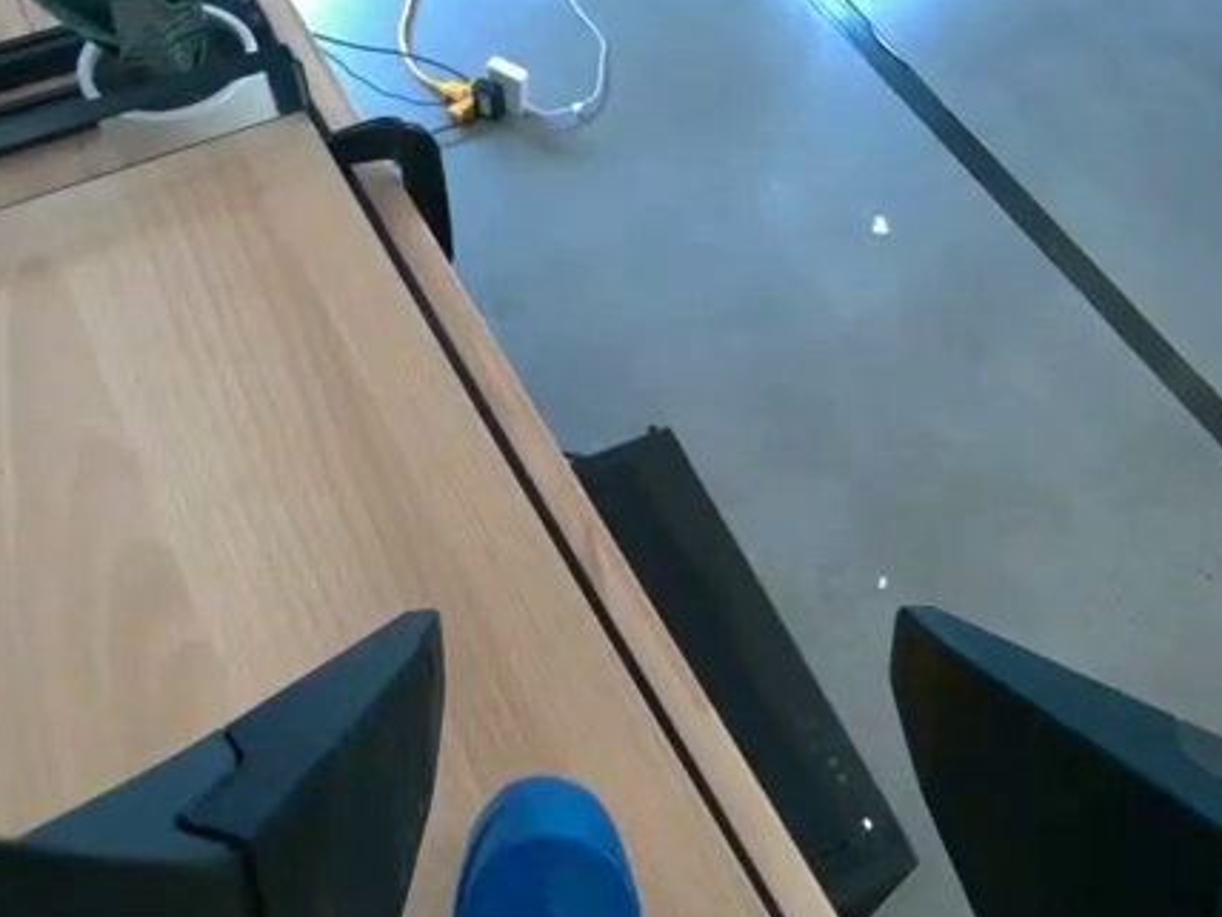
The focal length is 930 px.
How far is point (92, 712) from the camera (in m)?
0.286
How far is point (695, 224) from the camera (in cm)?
172.6
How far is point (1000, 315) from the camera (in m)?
1.690
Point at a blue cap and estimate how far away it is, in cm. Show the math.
Pixel: (549, 901)
Edges: (458, 888), (635, 888)
Size in pixels = 635 - 458 = 177 px
Real size ~ 3.7 cm
Depth = focal length * real size / size in pixels = 930 * 3.7 / 177 = 19.4 cm
